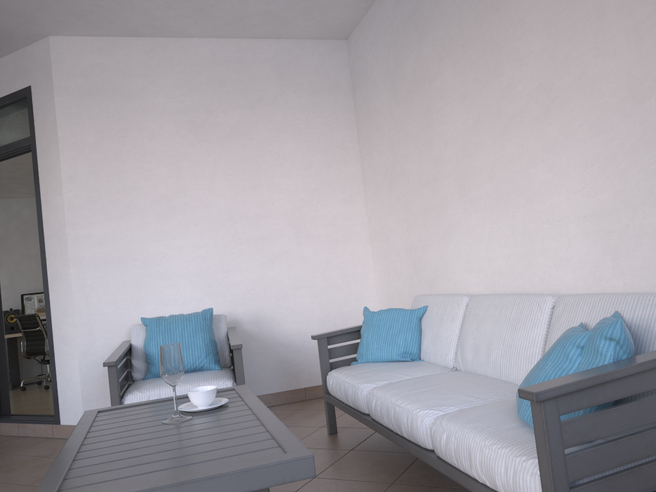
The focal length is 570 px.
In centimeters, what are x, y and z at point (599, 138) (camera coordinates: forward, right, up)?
(224, 107, 43)

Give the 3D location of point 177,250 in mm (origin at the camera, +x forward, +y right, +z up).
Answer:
(4251, -1129, -36)

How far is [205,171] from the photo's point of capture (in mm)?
4359

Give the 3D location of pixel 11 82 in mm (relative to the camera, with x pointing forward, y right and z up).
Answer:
(4331, -2415, 1248)

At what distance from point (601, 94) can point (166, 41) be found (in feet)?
10.8

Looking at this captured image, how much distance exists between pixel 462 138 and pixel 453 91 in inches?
11.2

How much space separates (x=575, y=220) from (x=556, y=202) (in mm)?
139

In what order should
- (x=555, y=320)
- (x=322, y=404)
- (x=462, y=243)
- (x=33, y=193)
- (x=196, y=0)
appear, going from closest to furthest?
(x=555, y=320)
(x=462, y=243)
(x=196, y=0)
(x=322, y=404)
(x=33, y=193)

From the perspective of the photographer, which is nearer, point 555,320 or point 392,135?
point 555,320

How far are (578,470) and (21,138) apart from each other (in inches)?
172

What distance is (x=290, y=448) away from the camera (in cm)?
160

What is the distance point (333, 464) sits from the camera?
113 inches

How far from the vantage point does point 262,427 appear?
1883 mm

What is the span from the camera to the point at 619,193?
2.17 metres

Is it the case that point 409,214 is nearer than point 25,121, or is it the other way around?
point 409,214

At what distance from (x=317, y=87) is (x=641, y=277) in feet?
10.5

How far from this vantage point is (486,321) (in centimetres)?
267

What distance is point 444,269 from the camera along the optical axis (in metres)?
3.53

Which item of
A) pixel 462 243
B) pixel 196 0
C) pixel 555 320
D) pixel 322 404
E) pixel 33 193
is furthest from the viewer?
pixel 33 193

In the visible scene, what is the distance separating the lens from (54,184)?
162 inches

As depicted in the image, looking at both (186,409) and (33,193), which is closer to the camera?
(186,409)

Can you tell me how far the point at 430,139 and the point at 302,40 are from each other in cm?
174

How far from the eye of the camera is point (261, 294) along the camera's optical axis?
4403mm
